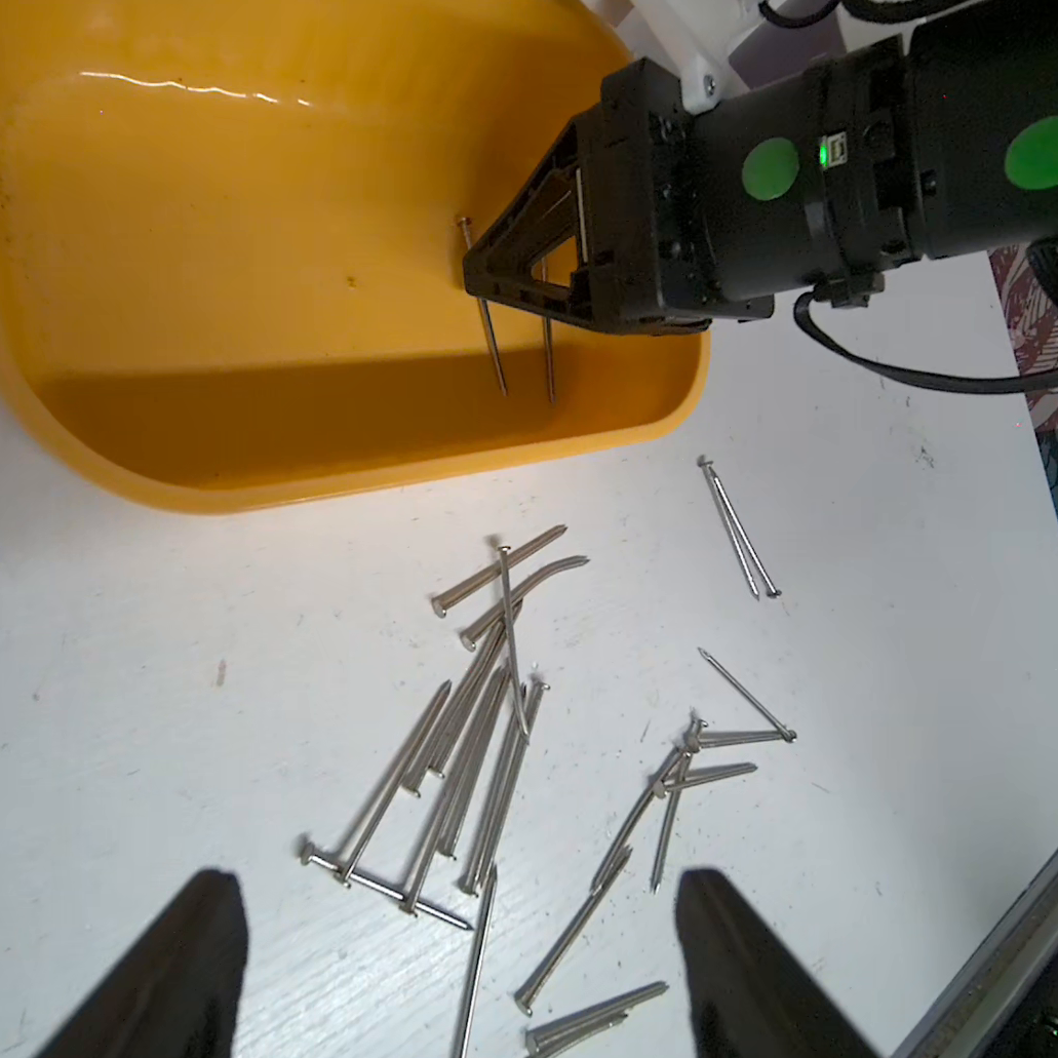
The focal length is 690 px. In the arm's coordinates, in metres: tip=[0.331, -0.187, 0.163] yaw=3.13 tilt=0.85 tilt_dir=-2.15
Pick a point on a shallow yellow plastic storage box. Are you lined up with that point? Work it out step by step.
Shallow yellow plastic storage box: at (235, 95)
Going straight down, the gripper lands at: (222, 773)
Offset right in the image ≈ -0.014 m
Offset up in the image ≈ 0.221 m
Image right, in the arm's axes = (cos(yaw), sin(yaw)) = (cos(3.13), sin(3.13)) = (-1.000, 0.012)
Image up, in the arm's axes = (-sin(yaw), cos(yaw)) = (-0.012, -1.000)
Move = offset right × image right + offset up × image up = -0.014 × (-1.000, 0.012) + 0.221 × (-0.012, -1.000) = (0.011, -0.221) m
New position = tip + move = (0.331, -0.187) + (0.011, -0.221) = (0.342, -0.408) m
Length of the move = √(0.011² + (-0.221)²) = 0.221 m
Lined up (within 0.02 m)? 0.221 ≥ 0.02, so no
